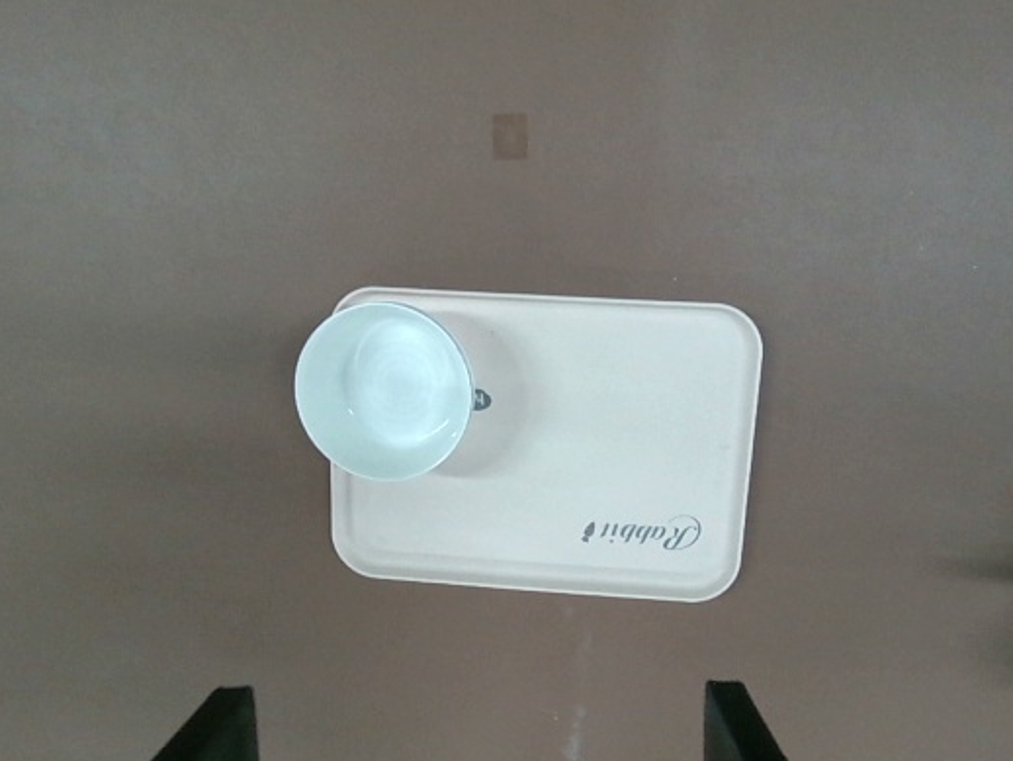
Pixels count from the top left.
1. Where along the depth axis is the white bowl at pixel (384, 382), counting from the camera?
I'd estimate 21.2 in.
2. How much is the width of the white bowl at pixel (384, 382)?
That'd be about 4.8 in.
